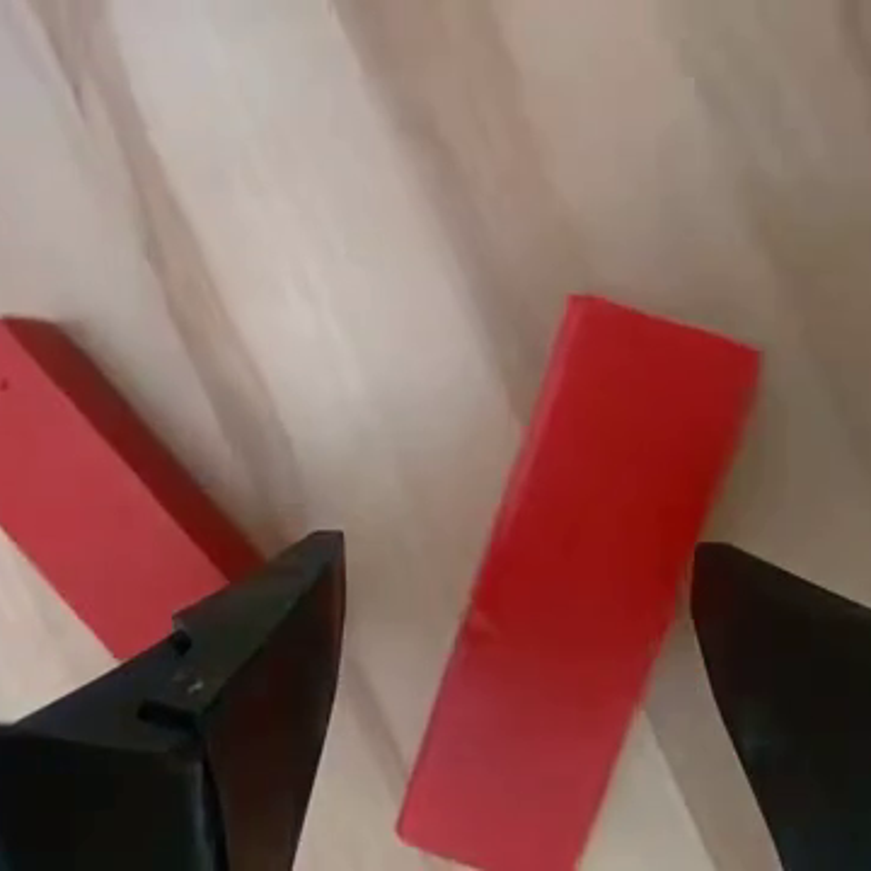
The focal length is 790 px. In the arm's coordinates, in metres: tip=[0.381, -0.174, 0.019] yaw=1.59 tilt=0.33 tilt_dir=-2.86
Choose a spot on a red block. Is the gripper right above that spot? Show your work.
Red block: pixel (652, 383)
Spot straight below the gripper: (541, 566)
Gap right in the picture ≈ 0.017 m
Gap up in the picture ≈ 0.028 m
Picture right, in the arm's axes = (cos(yaw), sin(yaw)) = (cos(1.59), sin(1.59)) = (-0.019, 1.000)
Picture up, in the arm's axes = (-sin(yaw), cos(yaw)) = (-1.000, -0.019)
Move = gap right × picture right + gap up × picture up = 0.017 × (-0.019, 1.000) + 0.028 × (-1.000, -0.019) = (-0.028, 0.016) m
New position = tip + move = (0.381, -0.174) + (-0.028, 0.016) = (0.353, -0.158) m
Distance to move = √((-0.028)² + 0.016²) = 0.032 m
Lined up (within 0.02 m)? 0.032 ≥ 0.02, so no
